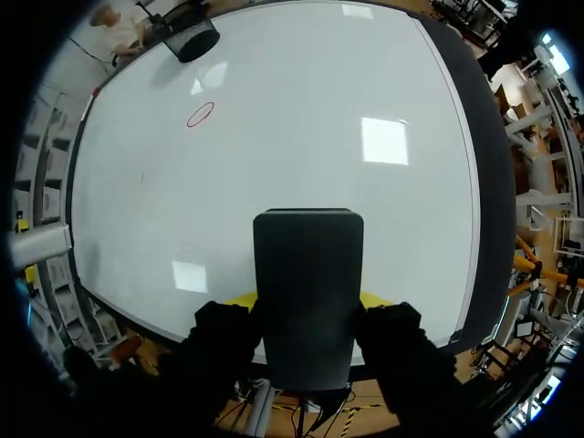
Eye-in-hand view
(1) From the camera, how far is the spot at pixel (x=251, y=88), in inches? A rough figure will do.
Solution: ~7 inches.
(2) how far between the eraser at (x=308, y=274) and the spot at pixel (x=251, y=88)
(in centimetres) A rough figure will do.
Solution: ~22 centimetres.
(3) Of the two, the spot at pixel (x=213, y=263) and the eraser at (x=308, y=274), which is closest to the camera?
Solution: The eraser at (x=308, y=274).
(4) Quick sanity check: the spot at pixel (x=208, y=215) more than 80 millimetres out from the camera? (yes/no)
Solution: Yes.
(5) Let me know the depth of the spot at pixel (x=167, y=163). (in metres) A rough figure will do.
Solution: ~0.19 metres.
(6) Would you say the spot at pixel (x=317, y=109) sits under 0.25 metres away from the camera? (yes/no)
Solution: Yes.
